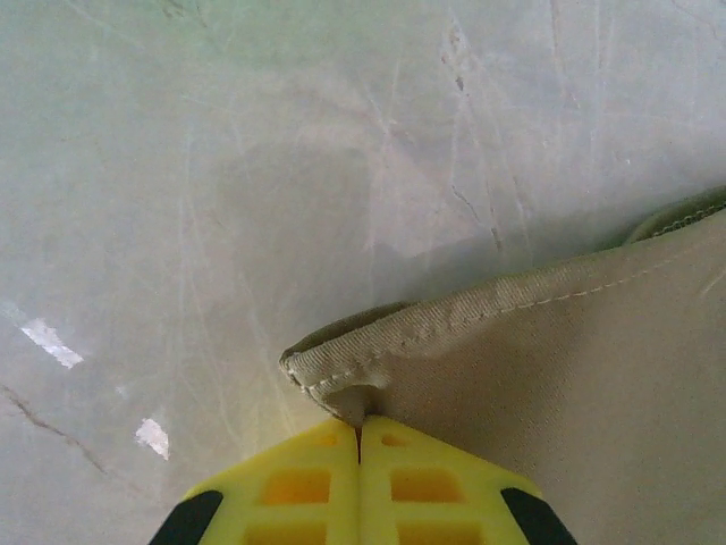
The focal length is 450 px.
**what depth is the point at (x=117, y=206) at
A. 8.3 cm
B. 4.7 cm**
A

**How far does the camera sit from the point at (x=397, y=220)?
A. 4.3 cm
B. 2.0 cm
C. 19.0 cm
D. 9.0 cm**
D

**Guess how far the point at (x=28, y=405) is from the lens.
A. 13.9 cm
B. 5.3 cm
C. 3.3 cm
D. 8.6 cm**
D

